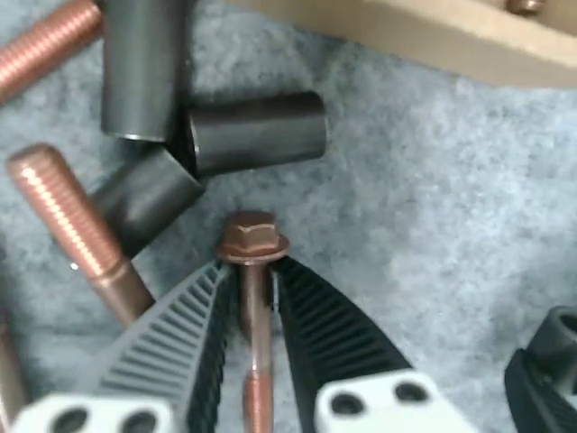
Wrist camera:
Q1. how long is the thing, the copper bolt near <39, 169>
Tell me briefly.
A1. Around 4.2 cm long.

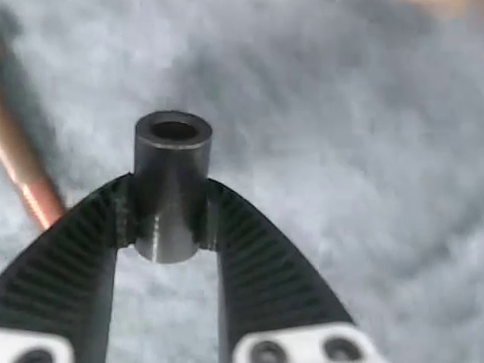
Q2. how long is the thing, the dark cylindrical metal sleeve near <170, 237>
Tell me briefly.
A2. Around 3.9 cm long.

